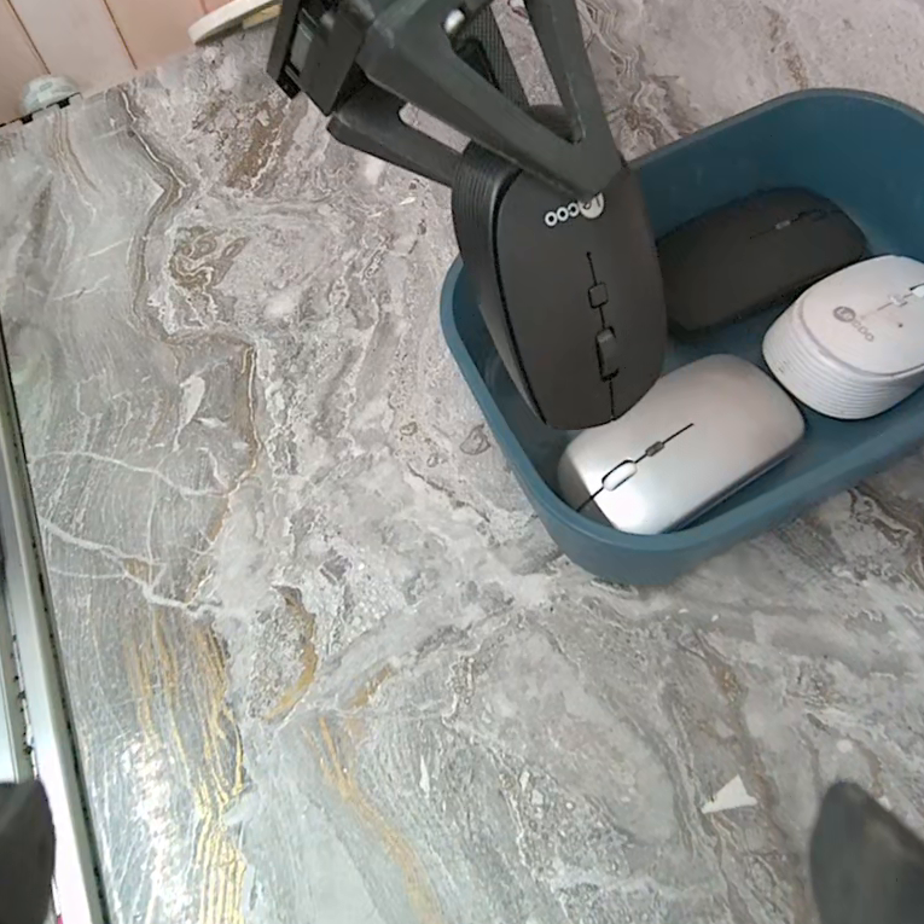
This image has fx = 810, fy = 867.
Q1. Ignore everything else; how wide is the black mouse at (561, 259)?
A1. 5.9 centimeters

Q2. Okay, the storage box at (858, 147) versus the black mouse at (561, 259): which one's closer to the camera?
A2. the black mouse

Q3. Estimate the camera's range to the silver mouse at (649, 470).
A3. 34.0 centimeters

